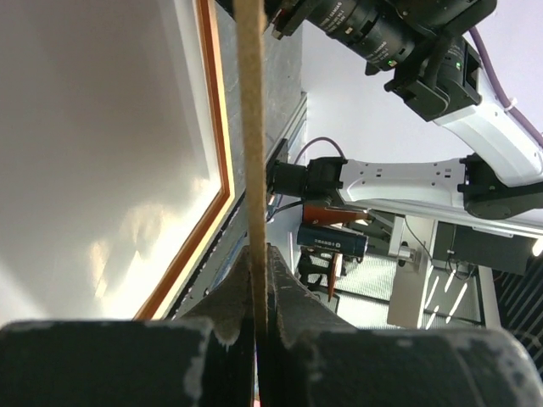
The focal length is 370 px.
which is deeper pixel 85,266 or pixel 392,252
=> Pixel 392,252.
Camera distance of pixel 372,379? Give it in inches.
=> 1.2 inches.
What depth would a depth sensor at the camera report for pixel 467,65? Give it in inches.
=> 14.8 inches.
From where this photo was taken, how far away is pixel 112,185? Give it in inches.
=> 11.3 inches.
Checking: how far is pixel 398,186 from my camera right now? Give it in inches.
=> 23.5 inches.
distance from camera to pixel 540,203? Give it in inches.
=> 19.1 inches.
